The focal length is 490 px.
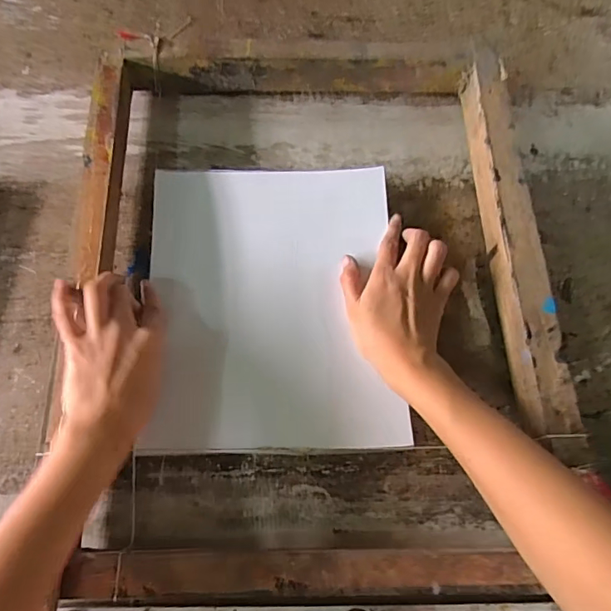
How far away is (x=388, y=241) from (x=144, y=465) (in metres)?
0.286

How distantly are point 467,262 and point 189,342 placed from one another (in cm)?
27.3

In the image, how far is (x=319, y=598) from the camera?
310 mm

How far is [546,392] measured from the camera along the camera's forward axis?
0.380 m

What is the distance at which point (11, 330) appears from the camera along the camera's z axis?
41.5cm

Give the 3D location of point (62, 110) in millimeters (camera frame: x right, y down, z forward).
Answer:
(-262, -210, 521)

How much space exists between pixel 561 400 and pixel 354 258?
199mm

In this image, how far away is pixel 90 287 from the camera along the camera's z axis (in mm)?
365

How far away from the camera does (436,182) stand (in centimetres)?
51.8

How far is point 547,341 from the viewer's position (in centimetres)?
39.9

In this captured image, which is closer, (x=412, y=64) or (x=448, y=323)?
(x=448, y=323)

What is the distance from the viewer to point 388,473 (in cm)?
39.3

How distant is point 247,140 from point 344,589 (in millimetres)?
425

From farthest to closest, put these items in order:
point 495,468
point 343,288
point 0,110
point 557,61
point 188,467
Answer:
point 557,61, point 0,110, point 343,288, point 188,467, point 495,468

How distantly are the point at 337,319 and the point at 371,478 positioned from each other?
135mm

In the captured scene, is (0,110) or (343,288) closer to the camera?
(343,288)

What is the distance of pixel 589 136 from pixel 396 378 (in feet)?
1.222

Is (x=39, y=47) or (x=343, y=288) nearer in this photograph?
(x=343, y=288)

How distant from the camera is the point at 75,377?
336 mm

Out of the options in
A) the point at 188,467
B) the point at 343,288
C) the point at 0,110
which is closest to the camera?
the point at 188,467

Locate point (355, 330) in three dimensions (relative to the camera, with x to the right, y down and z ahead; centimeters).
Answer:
(4.2, 2.2, 41.7)

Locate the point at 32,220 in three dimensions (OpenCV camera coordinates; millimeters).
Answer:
(-267, -82, 463)

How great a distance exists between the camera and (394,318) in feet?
1.320
